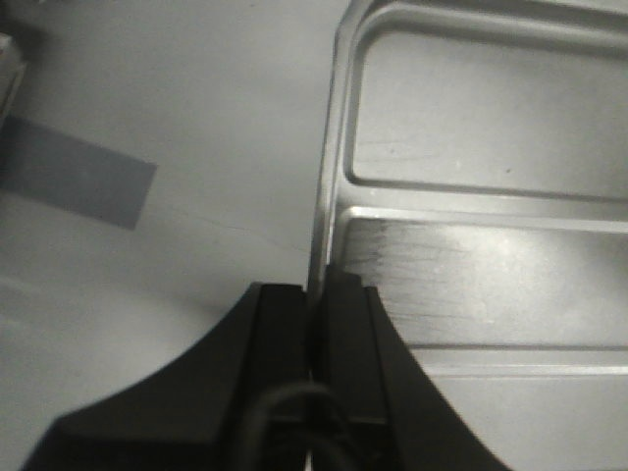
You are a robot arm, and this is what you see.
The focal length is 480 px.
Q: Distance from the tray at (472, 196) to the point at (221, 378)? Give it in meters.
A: about 0.10 m
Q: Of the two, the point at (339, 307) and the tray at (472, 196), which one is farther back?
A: the tray at (472, 196)
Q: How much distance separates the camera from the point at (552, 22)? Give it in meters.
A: about 0.14 m
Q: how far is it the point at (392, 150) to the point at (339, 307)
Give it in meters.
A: about 0.06 m
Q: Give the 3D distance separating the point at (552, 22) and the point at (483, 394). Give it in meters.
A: about 0.12 m
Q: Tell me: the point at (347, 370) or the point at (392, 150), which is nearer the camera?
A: the point at (347, 370)
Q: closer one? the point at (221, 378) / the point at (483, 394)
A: the point at (221, 378)
